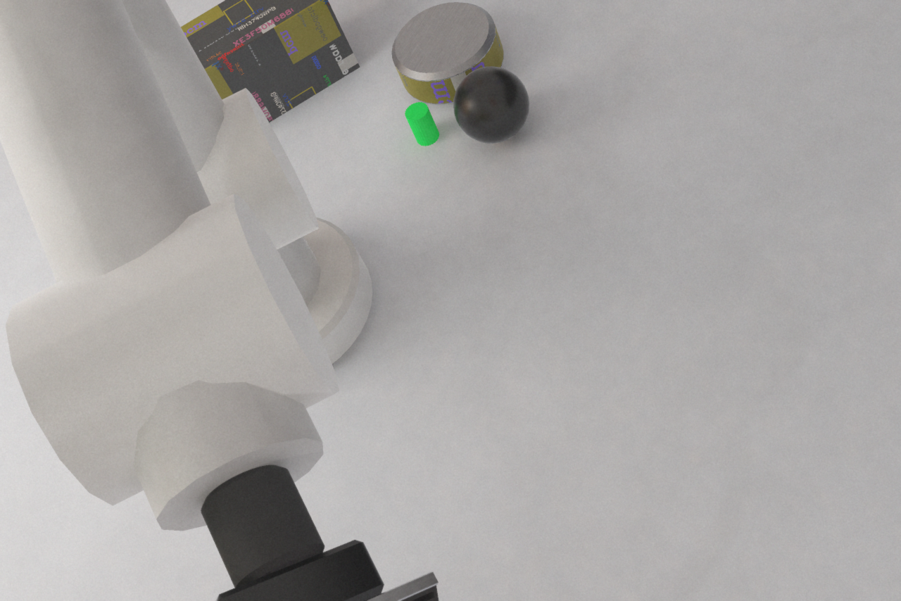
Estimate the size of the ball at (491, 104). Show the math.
Real span ≈ 5.5 cm
Endpoints: (491, 66), (491, 143)
Span in the image = 143 - 66 = 77 px
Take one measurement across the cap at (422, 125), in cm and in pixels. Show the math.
Real span ≈ 3.4 cm
Endpoints: (413, 104), (431, 143)
Span in the image = √((431 - 413)² + (143 - 104)²) = 43 px
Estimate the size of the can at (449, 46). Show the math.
Real span ≈ 8.6 cm
Endpoints: (403, 81), (491, 16)
Span in the image = √((491 - 403)² + (81 - 16)²) = 109 px
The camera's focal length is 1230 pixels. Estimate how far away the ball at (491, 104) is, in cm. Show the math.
Distance = focal length · real span / span in the image = 1230 · 5.5 / 77 = 87.9 cm
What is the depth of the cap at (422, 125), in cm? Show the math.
Distance = focal length · real span / span in the image = 1230 · 3.4 / 43 = 97.3 cm
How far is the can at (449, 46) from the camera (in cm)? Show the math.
Distance = focal length · real span / span in the image = 1230 · 8.6 / 109 = 97.0 cm
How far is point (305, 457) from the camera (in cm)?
53.2
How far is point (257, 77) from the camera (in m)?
0.98
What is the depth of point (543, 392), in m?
0.79
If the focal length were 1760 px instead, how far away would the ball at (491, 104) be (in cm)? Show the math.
Distance = focal length · real span / span in the image = 1760 · 5.5 / 77 = 125.7 cm
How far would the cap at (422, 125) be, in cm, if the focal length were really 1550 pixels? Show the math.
Distance = focal length · real span / span in the image = 1550 · 3.4 / 43 = 122.6 cm
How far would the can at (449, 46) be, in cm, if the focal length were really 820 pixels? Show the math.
Distance = focal length · real span / span in the image = 820 · 8.6 / 109 = 64.7 cm
